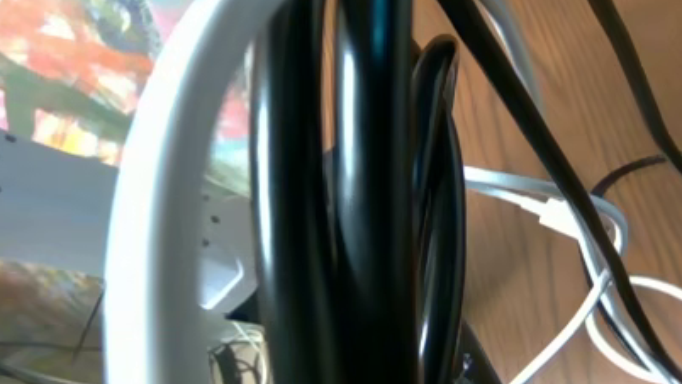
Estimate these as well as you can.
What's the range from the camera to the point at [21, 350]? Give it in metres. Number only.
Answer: 1.390
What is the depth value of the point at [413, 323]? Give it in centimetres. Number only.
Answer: 7.3
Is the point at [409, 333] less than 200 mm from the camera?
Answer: Yes
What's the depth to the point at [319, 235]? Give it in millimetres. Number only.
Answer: 71
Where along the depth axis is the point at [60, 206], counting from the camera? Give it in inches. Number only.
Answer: 11.7
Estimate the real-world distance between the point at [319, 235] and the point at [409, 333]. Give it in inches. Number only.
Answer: 0.7
